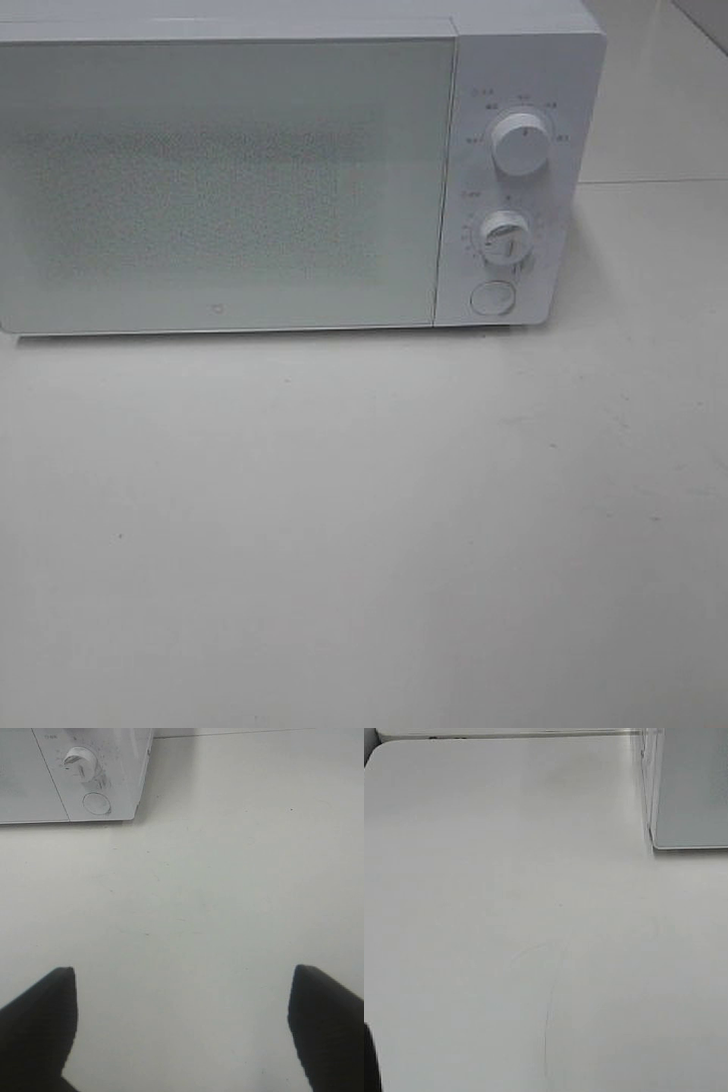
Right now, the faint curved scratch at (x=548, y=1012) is 31.0 centimetres from the gripper tips.
